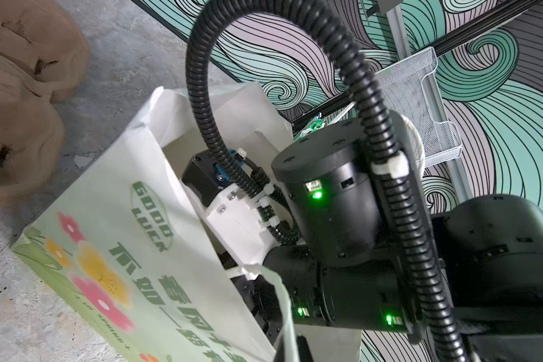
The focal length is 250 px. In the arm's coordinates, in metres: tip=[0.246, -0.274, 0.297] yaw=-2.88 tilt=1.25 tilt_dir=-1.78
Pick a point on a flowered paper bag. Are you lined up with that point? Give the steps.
Flowered paper bag: at (126, 252)
Where the gripper would land, going straight down: (46, 358)
Offset right in the image: about -0.032 m, after correcting for the viewing angle (in raw pixels, the point is right of the landing spot)
Offset up in the image: about 0.047 m
Image right, in the arm's axes = (cos(yaw), sin(yaw)) = (cos(-2.88), sin(-2.88)) = (-0.966, -0.259)
Image up, in the arm's axes = (-sin(yaw), cos(yaw)) = (0.259, -0.966)
Move = offset right * image right + offset up * image up = -0.032 * (-0.966, -0.259) + 0.047 * (0.259, -0.966) = (0.043, -0.037) m
New position = tip + move = (0.246, -0.274) + (0.043, -0.037) = (0.289, -0.311) m
Distance to move = sqrt(0.043^2 + (-0.037)^2) = 0.057 m
Lined up (within 0.02 m)? 0.057 >= 0.02, so no
